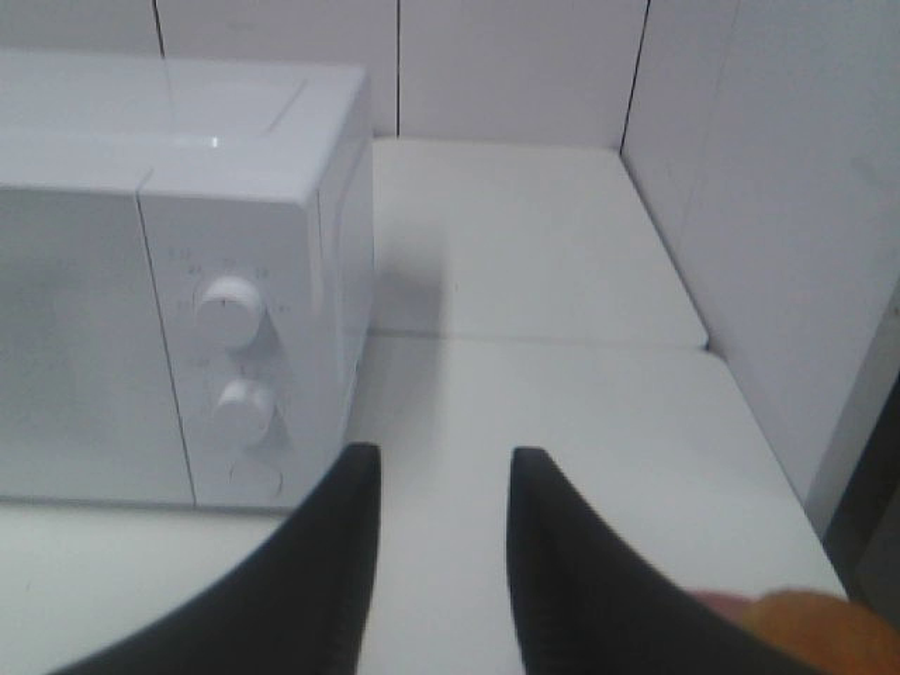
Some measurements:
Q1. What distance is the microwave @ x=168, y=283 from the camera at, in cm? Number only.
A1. 35.1

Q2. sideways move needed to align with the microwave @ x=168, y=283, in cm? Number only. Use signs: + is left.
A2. +13.5

